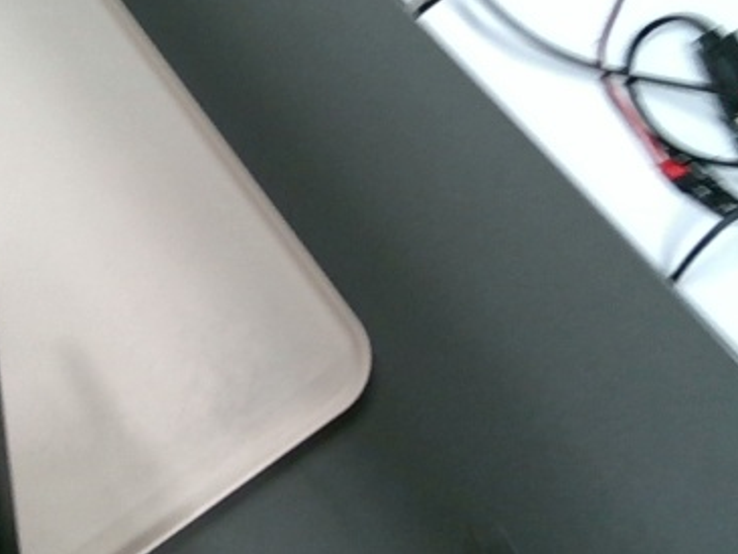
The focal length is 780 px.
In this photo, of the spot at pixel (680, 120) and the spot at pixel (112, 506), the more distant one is the spot at pixel (680, 120).
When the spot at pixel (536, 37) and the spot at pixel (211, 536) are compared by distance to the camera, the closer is the spot at pixel (211, 536).
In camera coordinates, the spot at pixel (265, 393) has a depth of 0.440 metres.
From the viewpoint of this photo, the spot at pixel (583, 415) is 0.457 metres away.
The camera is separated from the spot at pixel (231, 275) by 0.456 metres.
